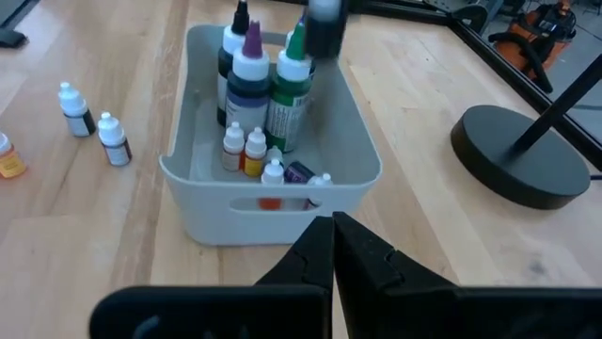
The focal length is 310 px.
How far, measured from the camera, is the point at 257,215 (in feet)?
0.639

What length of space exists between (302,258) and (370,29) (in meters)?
0.577

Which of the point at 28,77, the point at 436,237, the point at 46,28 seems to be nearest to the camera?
the point at 436,237

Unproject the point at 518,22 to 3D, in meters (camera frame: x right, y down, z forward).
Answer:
(1.694, -1.163, 2.363)

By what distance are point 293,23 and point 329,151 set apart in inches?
12.69

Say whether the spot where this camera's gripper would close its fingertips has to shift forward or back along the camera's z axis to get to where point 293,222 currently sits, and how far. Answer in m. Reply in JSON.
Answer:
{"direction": "forward", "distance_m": 0.099}

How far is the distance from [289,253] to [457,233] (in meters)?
0.259

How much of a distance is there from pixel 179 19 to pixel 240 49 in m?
0.279

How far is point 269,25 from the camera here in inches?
19.12

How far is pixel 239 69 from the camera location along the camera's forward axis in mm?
229

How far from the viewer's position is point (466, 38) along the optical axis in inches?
24.36

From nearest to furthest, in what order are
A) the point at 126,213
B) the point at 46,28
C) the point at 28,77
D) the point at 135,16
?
1. the point at 126,213
2. the point at 28,77
3. the point at 46,28
4. the point at 135,16

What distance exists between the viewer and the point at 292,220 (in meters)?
0.205

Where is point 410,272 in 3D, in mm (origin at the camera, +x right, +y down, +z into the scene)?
(23, 21, 64)

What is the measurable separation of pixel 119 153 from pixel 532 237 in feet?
1.270

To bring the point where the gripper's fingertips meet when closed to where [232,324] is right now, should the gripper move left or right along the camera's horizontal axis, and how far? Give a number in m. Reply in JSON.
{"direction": "left", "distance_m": 0.019}

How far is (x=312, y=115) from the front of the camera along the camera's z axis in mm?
339

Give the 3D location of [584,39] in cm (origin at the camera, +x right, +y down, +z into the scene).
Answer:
(334.8, -156.2, 359.4)

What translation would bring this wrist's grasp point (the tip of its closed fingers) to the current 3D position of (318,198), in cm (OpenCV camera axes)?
(-0.1, -0.2, 7.9)

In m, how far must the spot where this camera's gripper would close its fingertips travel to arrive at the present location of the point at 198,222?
0.118

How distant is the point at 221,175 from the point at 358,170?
119 millimetres

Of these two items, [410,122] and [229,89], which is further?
[410,122]

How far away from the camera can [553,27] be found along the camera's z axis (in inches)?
86.25

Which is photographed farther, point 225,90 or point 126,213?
point 225,90

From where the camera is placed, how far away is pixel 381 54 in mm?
501

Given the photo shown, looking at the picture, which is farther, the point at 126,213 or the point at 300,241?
the point at 126,213

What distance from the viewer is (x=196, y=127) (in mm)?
301
